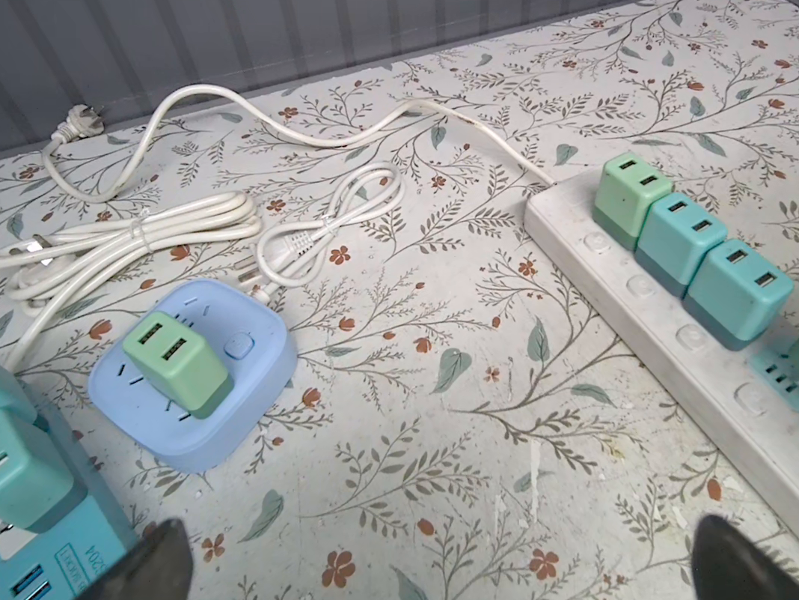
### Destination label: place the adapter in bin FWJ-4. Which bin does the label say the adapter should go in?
Bin FWJ-4

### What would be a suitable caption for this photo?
Power strips, plug-in USB adapters and coiled cables lie on a floral-patterned surface.

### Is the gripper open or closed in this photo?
The gripper is open, with its two fingers apart at the bottom corners.

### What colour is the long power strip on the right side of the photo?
The long power strip on the right is white.

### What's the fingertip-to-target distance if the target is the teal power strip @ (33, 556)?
10.0 inches.

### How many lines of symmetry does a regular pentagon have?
A regular pentagon has five lines of symmetry.

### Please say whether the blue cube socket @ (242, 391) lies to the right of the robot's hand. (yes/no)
No.

